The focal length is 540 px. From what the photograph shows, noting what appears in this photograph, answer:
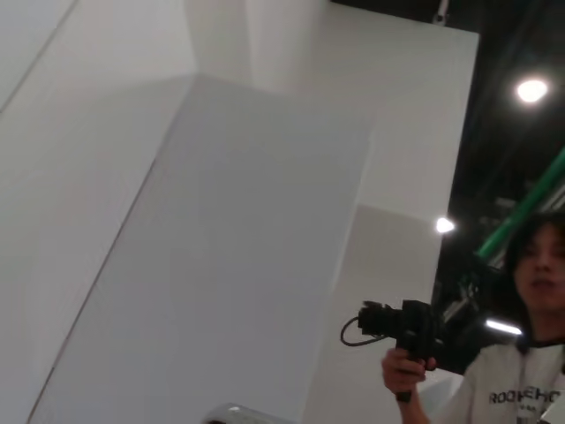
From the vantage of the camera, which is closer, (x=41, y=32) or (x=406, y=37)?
(x=41, y=32)

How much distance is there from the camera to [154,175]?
101.1 centimetres

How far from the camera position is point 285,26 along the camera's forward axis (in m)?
1.994

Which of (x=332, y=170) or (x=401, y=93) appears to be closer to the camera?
(x=332, y=170)

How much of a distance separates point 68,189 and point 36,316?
0.180 meters

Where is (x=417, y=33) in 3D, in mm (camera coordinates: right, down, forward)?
(723, -934, 2795)

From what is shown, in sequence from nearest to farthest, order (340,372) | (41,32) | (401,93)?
(41,32) → (340,372) → (401,93)

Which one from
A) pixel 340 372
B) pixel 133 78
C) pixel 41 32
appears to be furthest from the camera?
pixel 340 372

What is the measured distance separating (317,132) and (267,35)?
78.6cm

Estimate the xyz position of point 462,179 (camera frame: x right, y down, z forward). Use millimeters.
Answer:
(1722, -320, 5025)

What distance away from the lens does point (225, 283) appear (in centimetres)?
91.8

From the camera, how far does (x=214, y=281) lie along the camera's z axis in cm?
91.8

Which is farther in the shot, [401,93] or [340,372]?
[401,93]

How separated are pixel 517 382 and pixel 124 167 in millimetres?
806

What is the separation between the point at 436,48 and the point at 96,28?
7.655ft

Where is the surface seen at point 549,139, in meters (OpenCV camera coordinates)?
(2.134, -0.588, 4.251)

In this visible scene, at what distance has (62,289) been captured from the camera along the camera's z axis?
798mm

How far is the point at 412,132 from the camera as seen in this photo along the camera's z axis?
2.417 m

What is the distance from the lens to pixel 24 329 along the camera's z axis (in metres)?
0.723

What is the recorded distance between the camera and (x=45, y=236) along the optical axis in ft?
2.371

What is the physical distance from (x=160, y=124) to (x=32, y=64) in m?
0.396

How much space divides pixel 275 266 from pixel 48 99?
0.455 meters

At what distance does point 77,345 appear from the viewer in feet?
2.777
